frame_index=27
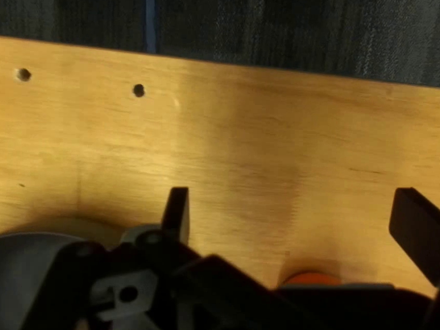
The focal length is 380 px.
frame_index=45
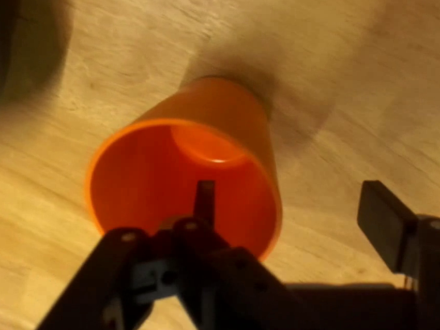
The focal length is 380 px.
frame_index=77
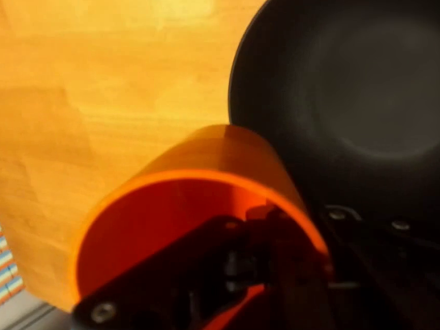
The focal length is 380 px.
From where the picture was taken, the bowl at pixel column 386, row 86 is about 25.2 cm away.
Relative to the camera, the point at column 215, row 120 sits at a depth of 34.0 cm.
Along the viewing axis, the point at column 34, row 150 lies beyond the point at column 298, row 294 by 45.1 cm.
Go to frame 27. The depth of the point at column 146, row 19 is 105.2 cm.
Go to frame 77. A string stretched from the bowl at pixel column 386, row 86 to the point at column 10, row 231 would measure 68.1 cm.
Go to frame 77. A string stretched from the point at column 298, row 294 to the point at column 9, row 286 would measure 82.5 cm.
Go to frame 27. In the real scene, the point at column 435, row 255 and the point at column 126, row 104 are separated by 22.1 cm, point to point.
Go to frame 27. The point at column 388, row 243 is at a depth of 30.7 cm.
